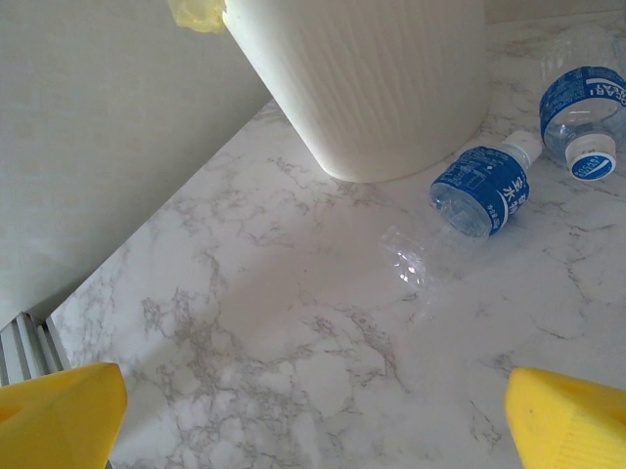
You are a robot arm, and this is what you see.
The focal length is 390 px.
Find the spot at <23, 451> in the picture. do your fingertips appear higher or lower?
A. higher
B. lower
A. higher

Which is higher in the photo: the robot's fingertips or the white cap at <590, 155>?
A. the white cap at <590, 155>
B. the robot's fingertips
A. the white cap at <590, 155>

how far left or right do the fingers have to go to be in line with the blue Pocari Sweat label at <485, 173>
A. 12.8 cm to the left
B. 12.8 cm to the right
B. 12.8 cm to the right

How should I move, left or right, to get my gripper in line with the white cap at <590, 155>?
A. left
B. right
B. right

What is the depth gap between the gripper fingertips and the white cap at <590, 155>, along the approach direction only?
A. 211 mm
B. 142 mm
A. 211 mm

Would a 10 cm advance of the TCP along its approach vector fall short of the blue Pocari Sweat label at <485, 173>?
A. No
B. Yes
B. Yes

